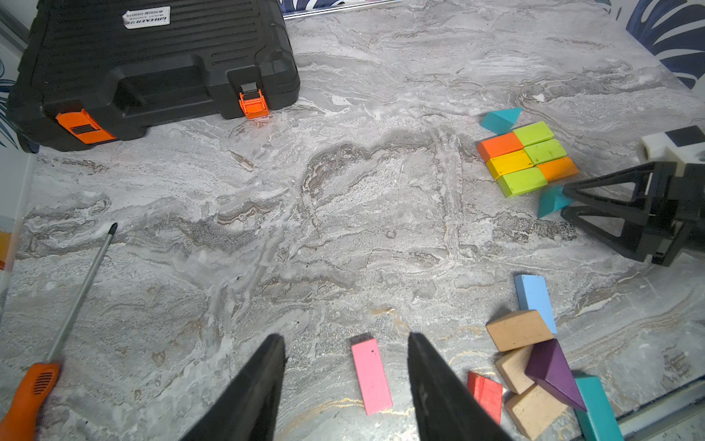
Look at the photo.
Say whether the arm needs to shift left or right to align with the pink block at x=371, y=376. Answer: right
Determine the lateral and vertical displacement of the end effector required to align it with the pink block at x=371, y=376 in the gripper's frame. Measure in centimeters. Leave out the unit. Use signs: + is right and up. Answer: 2.5, -17.8
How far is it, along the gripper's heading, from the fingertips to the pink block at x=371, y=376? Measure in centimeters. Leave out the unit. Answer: 9.6
